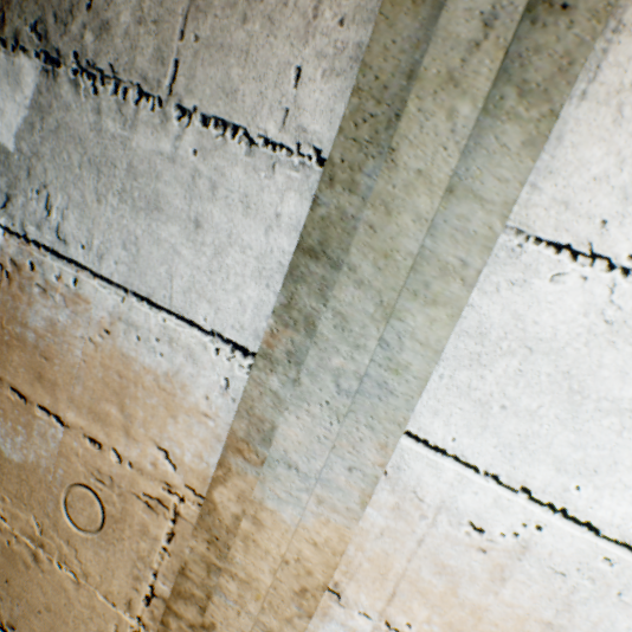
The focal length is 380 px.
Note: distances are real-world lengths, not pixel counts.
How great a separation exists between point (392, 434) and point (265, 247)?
36cm

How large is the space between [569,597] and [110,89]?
3.64 feet

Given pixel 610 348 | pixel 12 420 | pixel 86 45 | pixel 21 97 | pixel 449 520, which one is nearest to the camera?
pixel 610 348

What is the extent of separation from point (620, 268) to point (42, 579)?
132 centimetres

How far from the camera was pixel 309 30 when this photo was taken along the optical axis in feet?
1.89

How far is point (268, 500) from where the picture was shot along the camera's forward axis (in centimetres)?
60

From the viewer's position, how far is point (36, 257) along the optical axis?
2.64 ft

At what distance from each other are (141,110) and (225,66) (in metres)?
0.17

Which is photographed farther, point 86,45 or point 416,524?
point 86,45

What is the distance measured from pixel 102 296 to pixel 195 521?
47 centimetres

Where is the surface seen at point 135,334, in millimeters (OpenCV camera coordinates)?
(-342, 37, 740)

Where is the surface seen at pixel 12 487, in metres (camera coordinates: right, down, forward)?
(-0.70, 0.40, 0.90)

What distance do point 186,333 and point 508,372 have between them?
0.54 meters

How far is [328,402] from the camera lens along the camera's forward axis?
1.81 ft

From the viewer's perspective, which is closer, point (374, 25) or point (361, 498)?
point (374, 25)

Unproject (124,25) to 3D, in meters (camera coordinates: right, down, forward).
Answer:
(-0.32, -0.49, 0.68)

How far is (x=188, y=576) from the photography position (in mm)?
704

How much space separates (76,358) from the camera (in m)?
0.80

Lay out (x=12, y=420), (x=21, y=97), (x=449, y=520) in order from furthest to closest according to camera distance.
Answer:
(x=12, y=420) > (x=21, y=97) > (x=449, y=520)

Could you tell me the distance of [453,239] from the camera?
1.64ft

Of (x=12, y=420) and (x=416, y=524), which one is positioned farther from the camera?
(x=12, y=420)

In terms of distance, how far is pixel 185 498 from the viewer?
2.42 ft

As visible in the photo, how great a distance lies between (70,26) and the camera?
72cm
